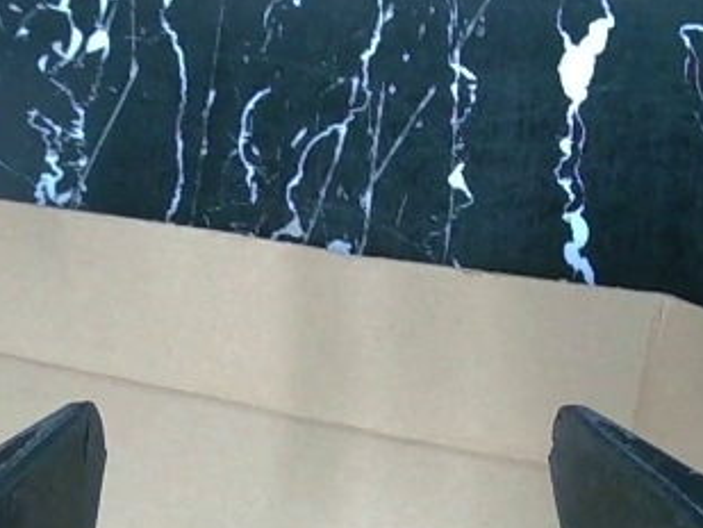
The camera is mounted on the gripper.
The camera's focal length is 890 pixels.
how far away is the surface at [497, 369] from the camera in this shot
Answer in meters. No need to be exact. Leave out the unit.

0.27

I'd like the distance from the camera to the surface at [310, 356]. Answer in meters. No need to be exact. Leave out the unit.

0.29

The surface at [205, 244] is how far from the camera (meters)? No need to be exact. Leave out the unit.

0.30

Distance from the surface at [205, 244] to the surface at [640, 392] (meters)? No need to be exact. Leave out the unit.

0.14

How far into the scene is the surface at [542, 10], counting from the camera (meters)? No need to be exact. Leave out the unit.

0.29

